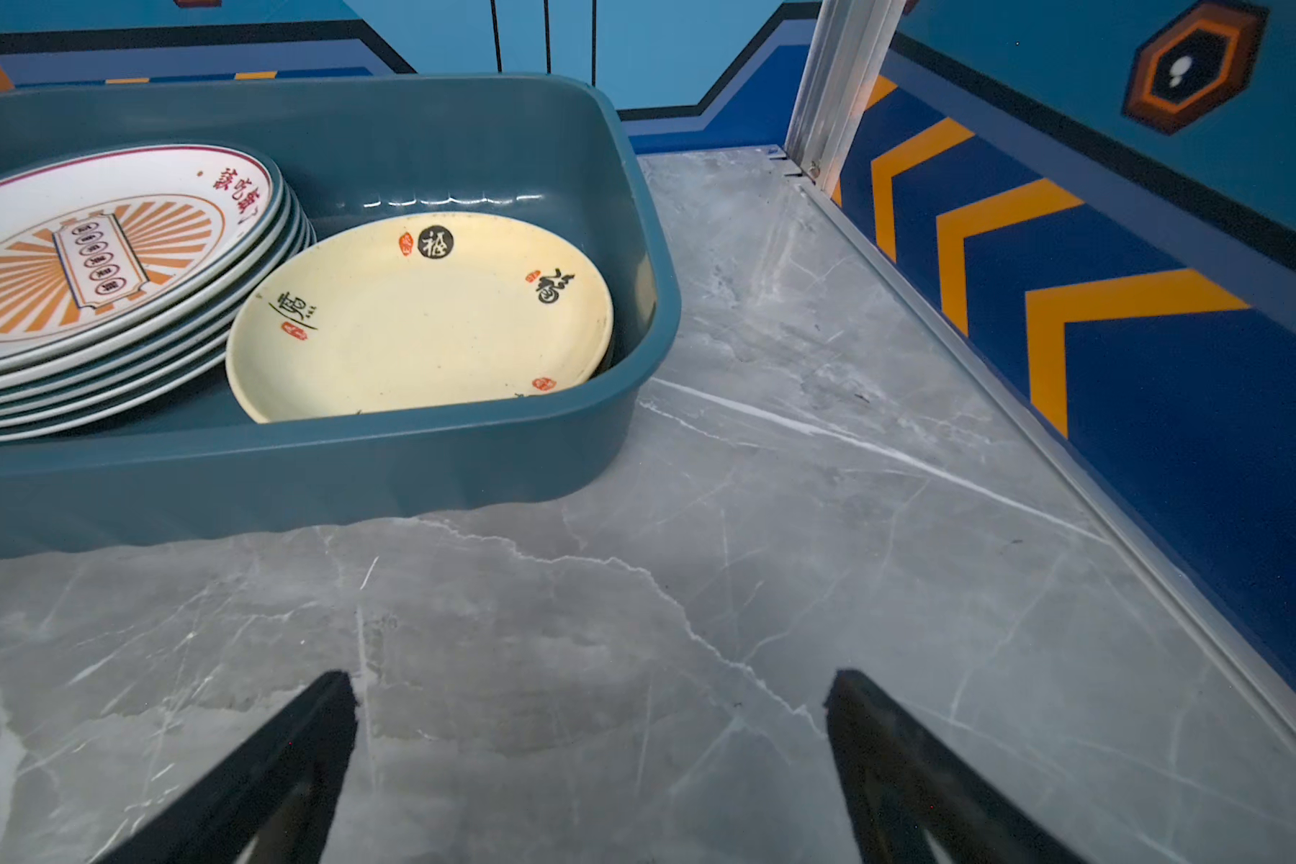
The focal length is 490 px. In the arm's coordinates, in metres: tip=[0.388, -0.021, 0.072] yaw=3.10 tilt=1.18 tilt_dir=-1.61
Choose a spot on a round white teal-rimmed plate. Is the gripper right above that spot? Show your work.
Round white teal-rimmed plate: pixel (60, 253)
Going straight down, the gripper lands at: (583, 752)
Error right in the picture ≈ -0.249 m
Error up in the picture ≈ 0.185 m
Picture right, in the arm's axes = (cos(yaw), sin(yaw)) = (cos(3.10), sin(3.10)) = (-0.999, 0.042)
Picture up, in the arm's axes = (-sin(yaw), cos(yaw)) = (-0.042, -0.999)
Move = error right * picture right + error up * picture up = -0.249 * (-0.999, 0.042) + 0.185 * (-0.042, -0.999) = (0.241, -0.195) m
Goal = tip + move = (0.388, -0.021) + (0.241, -0.195) = (0.629, -0.216) m
Length of the move = sqrt(0.241^2 + (-0.195)^2) = 0.310 m
Lined up (within 0.02 m)? 0.310 >= 0.02, so no
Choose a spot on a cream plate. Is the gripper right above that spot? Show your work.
Cream plate: pixel (425, 310)
Going straight down, the gripper lands at: (583, 752)
Error right in the picture ≈ -0.075 m
Error up in the picture ≈ 0.163 m
Picture right, in the arm's axes = (cos(yaw), sin(yaw)) = (cos(3.10), sin(3.10)) = (-0.999, 0.042)
Picture up, in the arm's axes = (-sin(yaw), cos(yaw)) = (-0.042, -0.999)
Move = error right * picture right + error up * picture up = -0.075 * (-0.999, 0.042) + 0.163 * (-0.042, -0.999) = (0.068, -0.166) m
Goal = tip + move = (0.388, -0.021) + (0.068, -0.166) = (0.456, -0.187) m
Length of the move = sqrt(0.068^2 + (-0.166)^2) = 0.179 m
Lined up (within 0.02 m)? 0.179 >= 0.02, so no
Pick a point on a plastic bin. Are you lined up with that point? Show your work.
Plastic bin: pixel (400, 145)
Going straight down, the gripper lands at: (583, 752)
Error right in the picture ≈ -0.110 m
Error up in the picture ≈ 0.286 m
Picture right, in the arm's axes = (cos(yaw), sin(yaw)) = (cos(3.10), sin(3.10)) = (-0.999, 0.042)
Picture up, in the arm's axes = (-sin(yaw), cos(yaw)) = (-0.042, -0.999)
Move = error right * picture right + error up * picture up = -0.110 * (-0.999, 0.042) + 0.286 * (-0.042, -0.999) = (0.098, -0.290) m
Goal = tip + move = (0.388, -0.021) + (0.098, -0.290) = (0.486, -0.311) m
Length of the move = sqrt(0.098^2 + (-0.290)^2) = 0.306 m
Lined up (within 0.02 m)? 0.306 >= 0.02, so no
